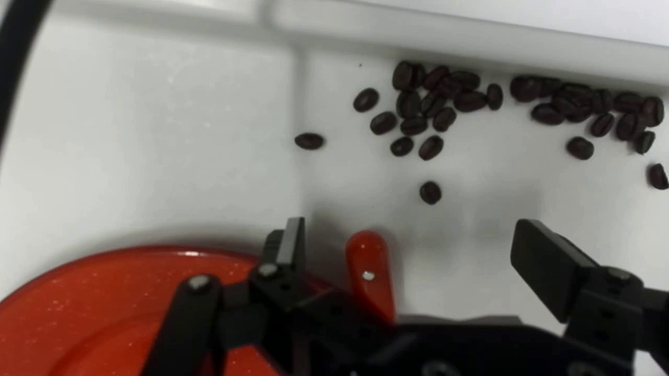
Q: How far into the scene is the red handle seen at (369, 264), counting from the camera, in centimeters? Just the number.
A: 16.4
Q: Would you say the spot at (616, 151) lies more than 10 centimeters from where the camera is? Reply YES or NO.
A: YES
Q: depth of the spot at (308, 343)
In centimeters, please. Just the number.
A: 9.6
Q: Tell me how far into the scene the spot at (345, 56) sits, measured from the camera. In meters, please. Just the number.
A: 0.148
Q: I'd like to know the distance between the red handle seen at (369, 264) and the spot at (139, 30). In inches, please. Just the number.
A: 5.1
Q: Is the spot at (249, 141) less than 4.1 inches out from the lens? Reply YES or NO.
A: NO
